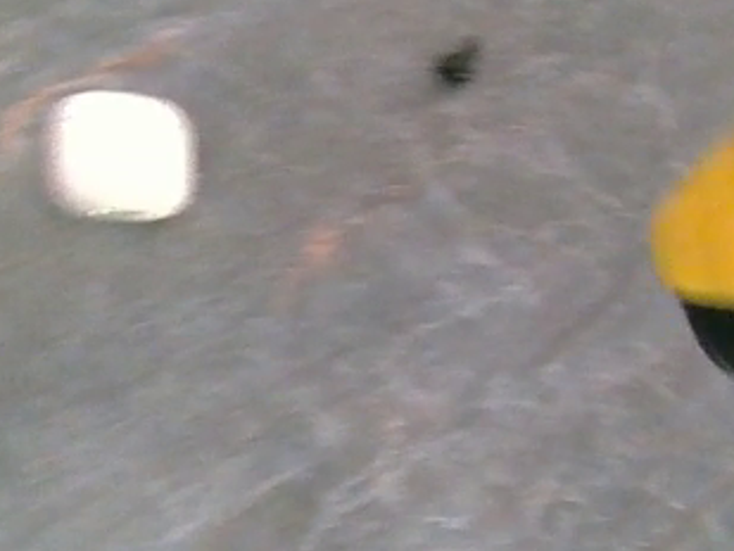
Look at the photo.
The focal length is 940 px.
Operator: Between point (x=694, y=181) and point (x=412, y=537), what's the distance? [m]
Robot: 0.178 m.
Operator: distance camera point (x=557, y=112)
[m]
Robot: 0.429 m.
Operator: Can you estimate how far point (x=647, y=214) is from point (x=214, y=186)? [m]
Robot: 0.197 m.
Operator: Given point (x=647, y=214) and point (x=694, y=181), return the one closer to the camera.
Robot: Point (x=694, y=181).
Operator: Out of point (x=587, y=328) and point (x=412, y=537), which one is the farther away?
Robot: Point (x=587, y=328).
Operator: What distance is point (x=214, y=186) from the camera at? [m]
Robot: 0.344 m.
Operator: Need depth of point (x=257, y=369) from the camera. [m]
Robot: 0.316 m.
